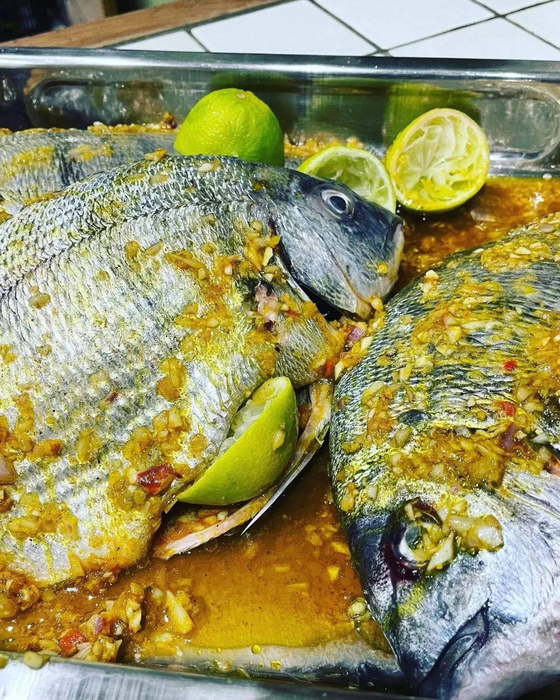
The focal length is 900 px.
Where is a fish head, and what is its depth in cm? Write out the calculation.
Pixel: (339, 243)
Opposite edges: (290, 176), (382, 297)
Apparent size = sqrt((382 - 290)^2 + (297 - 176)^2) = 152 px
True size: about 6.1 cm
Distance from the camera = focal length * true size / apparent size = 900 * 6.1 / 152 = 36.1 cm
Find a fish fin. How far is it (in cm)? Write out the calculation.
Pixel: (262, 502)
Opposite edges: (160, 558), (332, 394)
Apparent size = sqrt((332 - 160)^2 + (558 - 394)^2) = 238 px
True size: about 9.0 cm
Distance from the camera = focal length * true size / apparent size = 900 * 9.0 / 238 = 34.0 cm
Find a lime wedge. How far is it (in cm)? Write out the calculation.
Pixel: (251, 448)
Opposite edges: (210, 504), (292, 388)
Apparent size = sqrt((292 - 210)^2 + (504 - 388)^2) = 142 px
True size: about 5.1 cm
Distance from the camera = focal length * true size / apparent size = 900 * 5.1 / 142 = 32.3 cm
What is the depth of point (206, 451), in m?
0.33
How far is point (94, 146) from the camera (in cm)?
42.0
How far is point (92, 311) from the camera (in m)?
0.32
